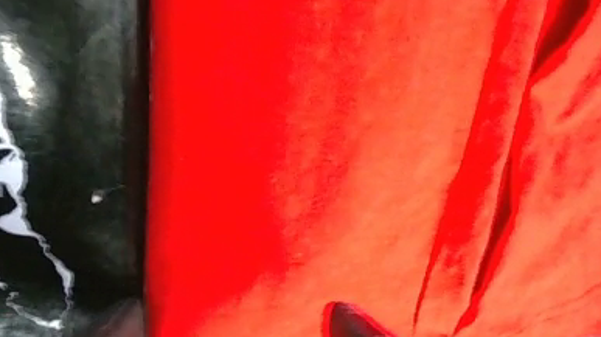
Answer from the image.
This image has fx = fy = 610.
> What is the current distance between the fingertips and the red cloth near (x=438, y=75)? Answer in cm. Reply in plain English.
Roughly 8.5 centimetres.
